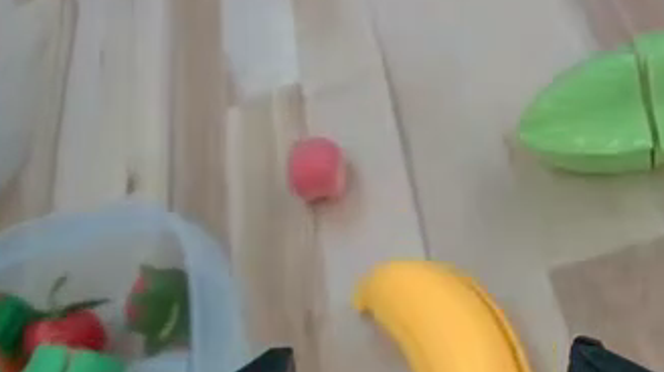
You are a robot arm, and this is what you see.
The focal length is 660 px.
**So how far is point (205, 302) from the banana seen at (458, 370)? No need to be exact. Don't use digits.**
Ninety-two millimetres.

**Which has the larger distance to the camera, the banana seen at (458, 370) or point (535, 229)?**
Point (535, 229).

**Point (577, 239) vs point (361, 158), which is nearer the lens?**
Point (577, 239).

